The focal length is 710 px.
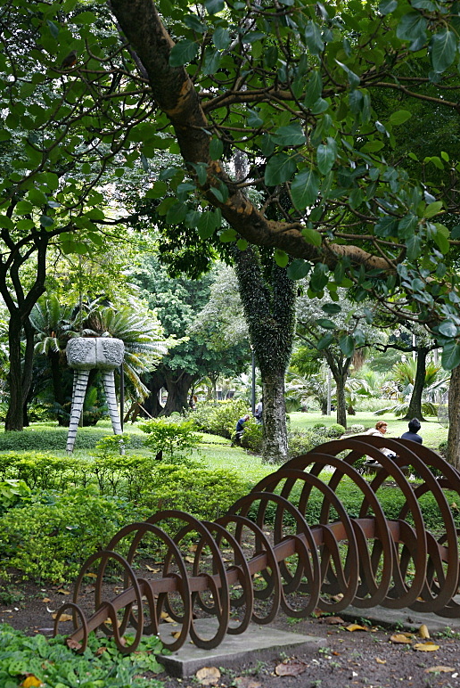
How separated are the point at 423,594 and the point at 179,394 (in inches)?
1314

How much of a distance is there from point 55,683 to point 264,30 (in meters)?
2.94

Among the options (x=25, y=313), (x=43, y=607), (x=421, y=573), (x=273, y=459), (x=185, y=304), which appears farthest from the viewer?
(x=185, y=304)

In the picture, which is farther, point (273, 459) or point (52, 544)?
point (273, 459)

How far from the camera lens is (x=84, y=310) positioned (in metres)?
22.4

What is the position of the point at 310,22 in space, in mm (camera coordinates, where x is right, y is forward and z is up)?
(286, 2557, 1137)

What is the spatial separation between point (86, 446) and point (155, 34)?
43.3 feet

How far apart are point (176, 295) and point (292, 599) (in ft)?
102

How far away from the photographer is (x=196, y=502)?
7034 mm

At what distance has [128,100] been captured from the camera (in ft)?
17.0

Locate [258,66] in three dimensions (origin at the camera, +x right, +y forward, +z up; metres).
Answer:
(0.16, 4.04, 1.56)

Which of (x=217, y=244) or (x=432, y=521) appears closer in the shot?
(x=432, y=521)

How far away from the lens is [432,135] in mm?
7964

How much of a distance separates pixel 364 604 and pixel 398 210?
6.96 feet

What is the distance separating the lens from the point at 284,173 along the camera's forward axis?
276cm

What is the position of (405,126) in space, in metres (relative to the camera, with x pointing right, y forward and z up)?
(1.99, 8.14, 2.46)

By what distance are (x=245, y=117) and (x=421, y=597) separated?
11.2 feet

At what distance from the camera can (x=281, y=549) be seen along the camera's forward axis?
12.5 ft

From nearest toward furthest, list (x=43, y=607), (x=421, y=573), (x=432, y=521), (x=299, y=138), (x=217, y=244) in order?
(x=299, y=138)
(x=421, y=573)
(x=43, y=607)
(x=432, y=521)
(x=217, y=244)

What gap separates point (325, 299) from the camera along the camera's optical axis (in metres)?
25.7

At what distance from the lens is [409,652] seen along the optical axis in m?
4.29

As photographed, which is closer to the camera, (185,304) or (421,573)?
(421,573)

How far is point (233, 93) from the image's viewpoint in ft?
11.8
